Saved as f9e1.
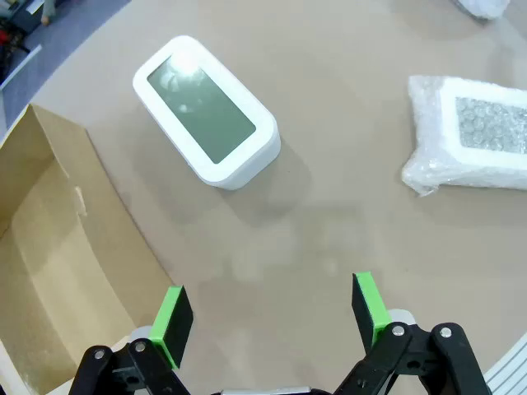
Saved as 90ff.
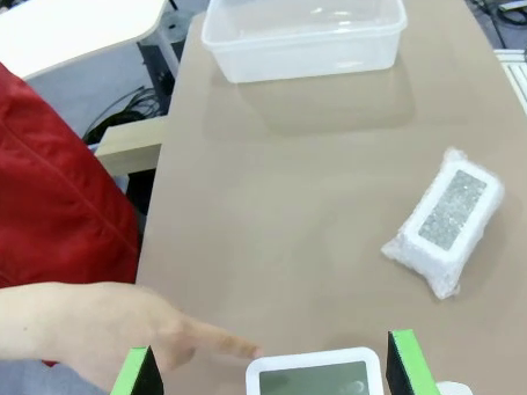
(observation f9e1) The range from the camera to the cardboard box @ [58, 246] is 28 cm.
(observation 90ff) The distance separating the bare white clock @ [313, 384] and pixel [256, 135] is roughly 39 cm.
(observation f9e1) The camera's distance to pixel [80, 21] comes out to 153 cm.
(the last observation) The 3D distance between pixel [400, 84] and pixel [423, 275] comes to 34 cm.
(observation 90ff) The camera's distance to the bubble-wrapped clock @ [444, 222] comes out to 45 cm.
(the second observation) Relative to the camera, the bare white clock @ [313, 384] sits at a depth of 39 cm.
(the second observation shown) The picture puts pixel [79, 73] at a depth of 254 cm.
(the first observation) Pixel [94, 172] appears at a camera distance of 25 cm.
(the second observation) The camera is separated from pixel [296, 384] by 39 cm.
